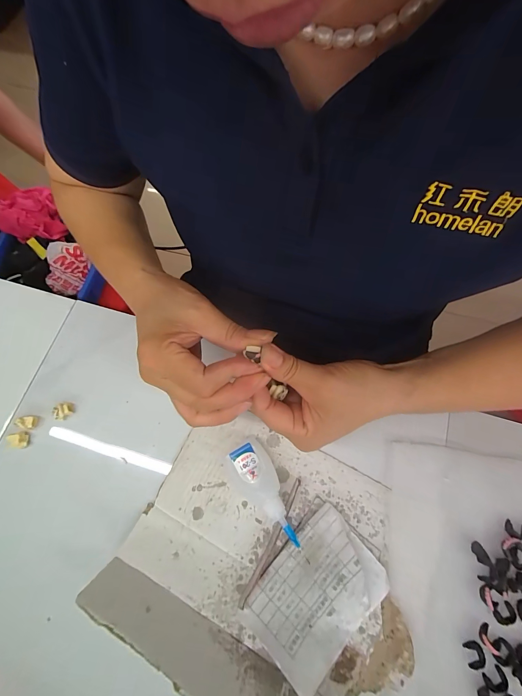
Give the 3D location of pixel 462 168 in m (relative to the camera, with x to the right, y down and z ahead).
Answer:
(0.102, -0.091, 0.154)

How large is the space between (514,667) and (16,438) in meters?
0.438

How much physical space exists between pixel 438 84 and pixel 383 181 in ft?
0.150

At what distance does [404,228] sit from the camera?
186mm

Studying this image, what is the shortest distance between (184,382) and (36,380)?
20.9cm

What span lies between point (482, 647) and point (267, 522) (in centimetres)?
17.8

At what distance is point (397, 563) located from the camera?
245 mm

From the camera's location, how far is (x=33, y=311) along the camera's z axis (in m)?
0.327

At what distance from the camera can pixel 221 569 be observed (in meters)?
0.248

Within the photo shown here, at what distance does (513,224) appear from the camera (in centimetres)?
16.4

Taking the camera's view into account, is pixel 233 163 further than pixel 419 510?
No

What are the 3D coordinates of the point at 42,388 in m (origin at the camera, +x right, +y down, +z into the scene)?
(-0.216, 0.040, 0.300)

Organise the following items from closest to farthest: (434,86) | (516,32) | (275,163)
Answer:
(516,32) < (434,86) < (275,163)

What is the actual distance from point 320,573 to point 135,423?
20.6 cm

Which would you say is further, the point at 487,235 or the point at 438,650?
the point at 438,650

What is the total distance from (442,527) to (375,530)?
56 mm

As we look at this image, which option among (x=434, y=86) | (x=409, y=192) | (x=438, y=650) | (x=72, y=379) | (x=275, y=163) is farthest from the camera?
(x=72, y=379)

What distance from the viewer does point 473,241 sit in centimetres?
17.8

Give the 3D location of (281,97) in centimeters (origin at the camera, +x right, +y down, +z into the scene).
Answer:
(1.1, -13.1, 15.8)

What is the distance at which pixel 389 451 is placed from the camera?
0.900 ft

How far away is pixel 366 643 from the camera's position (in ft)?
0.743

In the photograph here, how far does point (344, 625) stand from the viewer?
0.757 feet

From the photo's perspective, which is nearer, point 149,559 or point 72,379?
point 149,559
